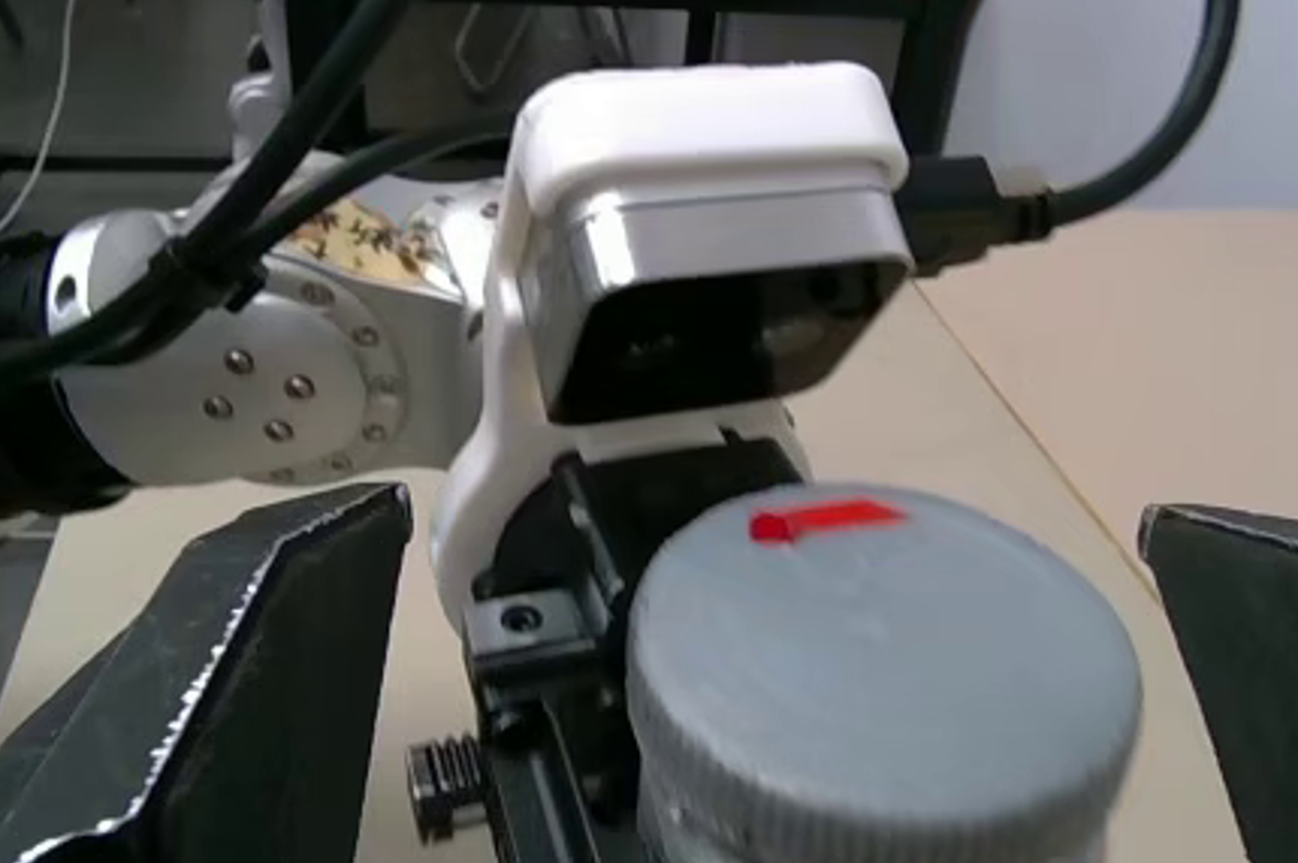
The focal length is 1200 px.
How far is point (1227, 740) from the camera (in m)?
0.09
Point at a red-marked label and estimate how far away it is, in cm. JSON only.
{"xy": [774, 529], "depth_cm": 11.8}
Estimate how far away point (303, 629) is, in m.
0.08
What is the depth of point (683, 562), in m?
0.11
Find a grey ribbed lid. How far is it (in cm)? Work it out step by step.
Pixel: (895, 707)
Opposite edges: (633, 661), (1136, 724)
Span in the image = √((1136 - 633)² + (724 - 661)²) = 507 px
Physical span ≈ 4.2 cm
Depth = focal length × physical span / span in the image = 1200 × 4.2 / 507 = 9.9 cm
